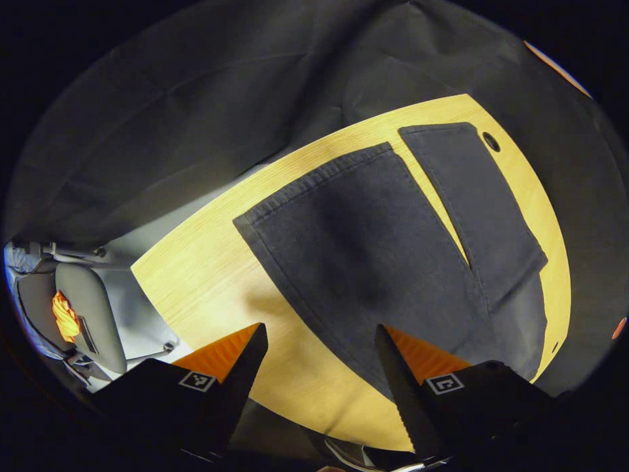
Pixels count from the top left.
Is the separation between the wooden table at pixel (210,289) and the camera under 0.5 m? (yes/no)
Yes.
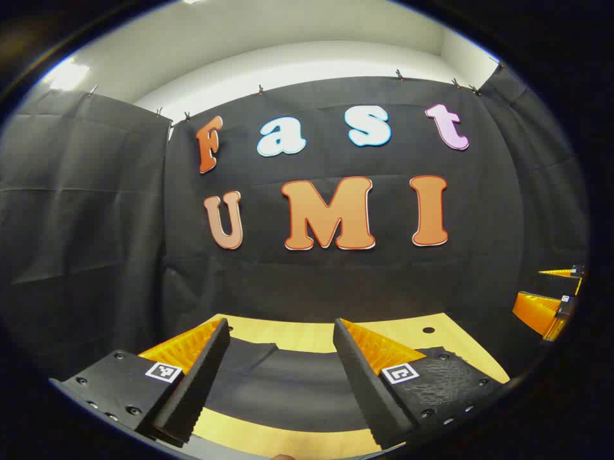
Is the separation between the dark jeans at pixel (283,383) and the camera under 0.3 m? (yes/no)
No.
